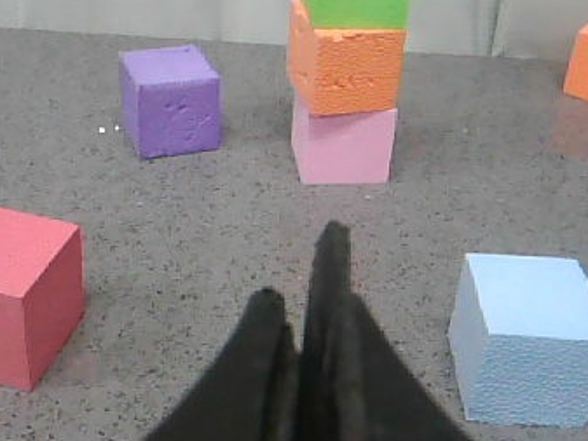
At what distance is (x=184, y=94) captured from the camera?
1.946 ft

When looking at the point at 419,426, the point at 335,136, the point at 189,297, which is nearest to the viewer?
the point at 419,426

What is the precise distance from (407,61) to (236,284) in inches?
14.27

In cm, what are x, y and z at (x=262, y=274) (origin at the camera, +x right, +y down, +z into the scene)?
(-1.9, 3.2, 51.6)

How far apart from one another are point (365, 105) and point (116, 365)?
0.774 feet

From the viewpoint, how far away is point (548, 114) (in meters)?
0.72

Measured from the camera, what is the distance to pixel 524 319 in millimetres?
407

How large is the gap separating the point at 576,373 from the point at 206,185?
0.28 metres

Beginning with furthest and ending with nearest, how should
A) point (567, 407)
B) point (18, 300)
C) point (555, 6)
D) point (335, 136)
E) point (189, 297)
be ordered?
point (555, 6)
point (335, 136)
point (189, 297)
point (567, 407)
point (18, 300)

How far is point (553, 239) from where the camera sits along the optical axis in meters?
0.56

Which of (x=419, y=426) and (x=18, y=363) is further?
(x=18, y=363)

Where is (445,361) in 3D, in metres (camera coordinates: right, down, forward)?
(0.082, 0.076, 0.467)

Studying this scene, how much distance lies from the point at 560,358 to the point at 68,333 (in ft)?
0.82

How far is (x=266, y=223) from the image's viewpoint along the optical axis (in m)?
0.56

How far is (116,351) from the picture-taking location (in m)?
0.46

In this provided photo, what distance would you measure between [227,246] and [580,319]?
0.22 meters

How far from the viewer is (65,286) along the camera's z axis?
0.44m

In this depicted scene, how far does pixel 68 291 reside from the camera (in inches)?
17.65

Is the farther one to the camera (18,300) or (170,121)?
(170,121)

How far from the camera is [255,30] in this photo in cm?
79.5

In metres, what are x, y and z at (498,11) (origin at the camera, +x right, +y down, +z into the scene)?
(0.191, -0.196, 0.785)

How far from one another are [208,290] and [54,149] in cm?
19.2

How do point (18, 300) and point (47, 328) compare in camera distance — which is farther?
point (47, 328)
